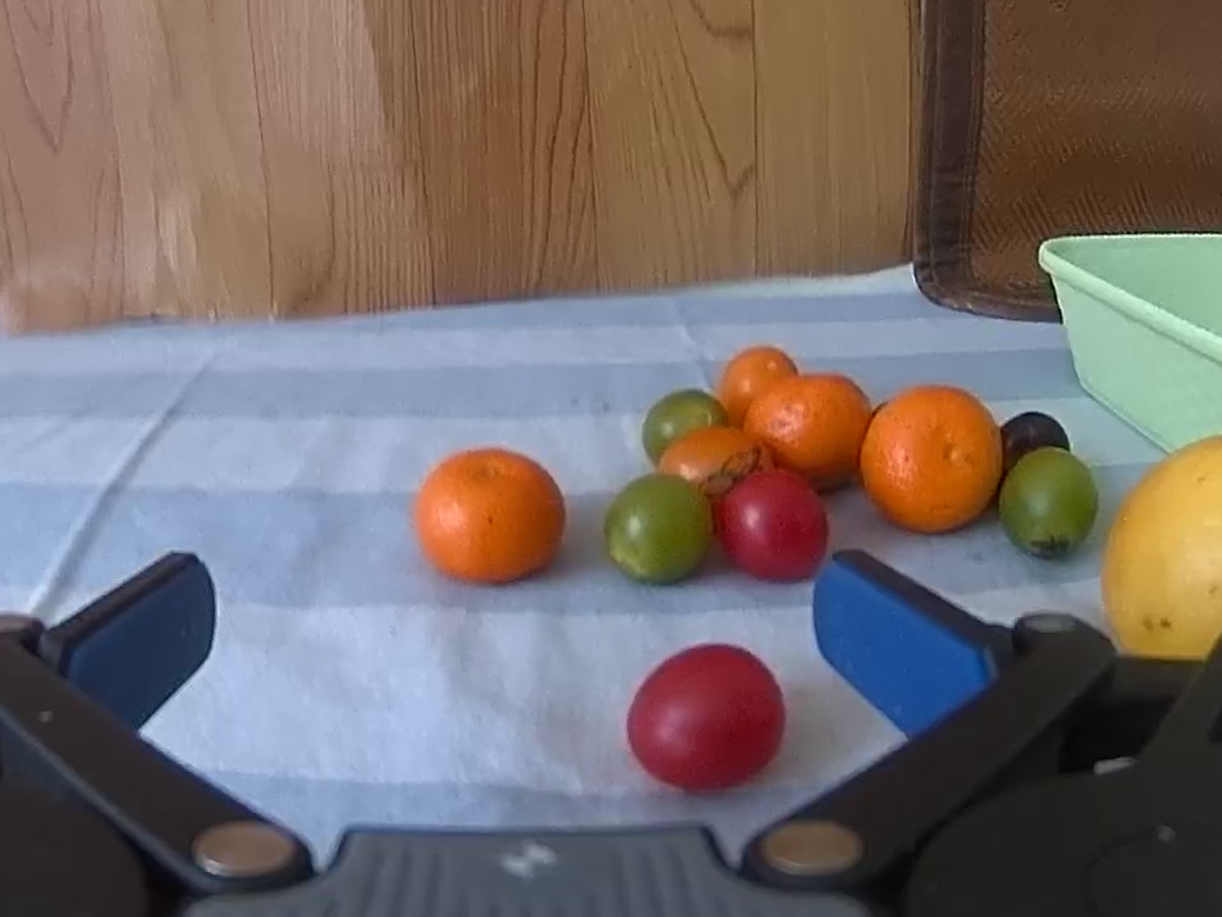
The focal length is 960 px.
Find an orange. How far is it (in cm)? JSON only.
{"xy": [492, 513], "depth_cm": 23.6}
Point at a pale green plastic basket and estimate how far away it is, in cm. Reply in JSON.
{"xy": [1193, 333], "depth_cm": 23.8}
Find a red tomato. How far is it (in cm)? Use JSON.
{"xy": [706, 717], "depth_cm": 16.4}
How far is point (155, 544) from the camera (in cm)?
26.7
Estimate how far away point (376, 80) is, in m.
0.488
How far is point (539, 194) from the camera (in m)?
0.510
